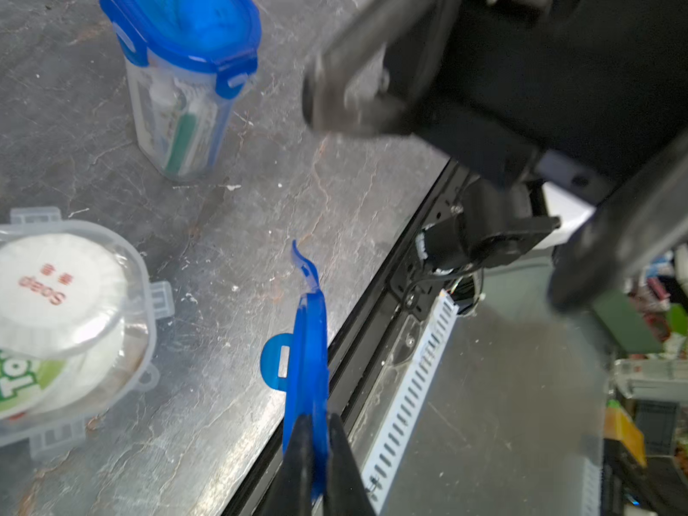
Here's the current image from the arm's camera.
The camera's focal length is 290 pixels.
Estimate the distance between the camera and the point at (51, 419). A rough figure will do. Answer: About 0.10 m.
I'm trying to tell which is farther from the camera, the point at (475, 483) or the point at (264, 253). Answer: The point at (475, 483).
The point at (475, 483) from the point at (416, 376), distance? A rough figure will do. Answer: About 0.14 m.
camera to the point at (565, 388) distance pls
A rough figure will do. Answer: About 0.52 m.
